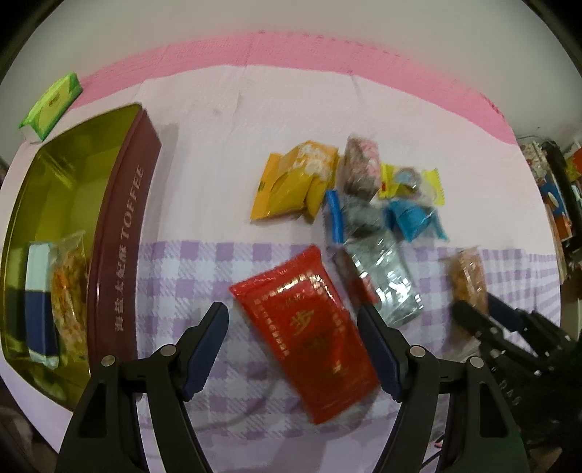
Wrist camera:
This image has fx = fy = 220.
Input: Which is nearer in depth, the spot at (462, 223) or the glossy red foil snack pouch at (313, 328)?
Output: glossy red foil snack pouch at (313, 328)
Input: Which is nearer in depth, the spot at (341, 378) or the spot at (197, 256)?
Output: spot at (341, 378)
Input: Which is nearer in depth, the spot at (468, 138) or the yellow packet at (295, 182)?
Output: yellow packet at (295, 182)
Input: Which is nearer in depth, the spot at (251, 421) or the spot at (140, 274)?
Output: spot at (251, 421)
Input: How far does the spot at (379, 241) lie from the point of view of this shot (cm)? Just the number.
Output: 13.5
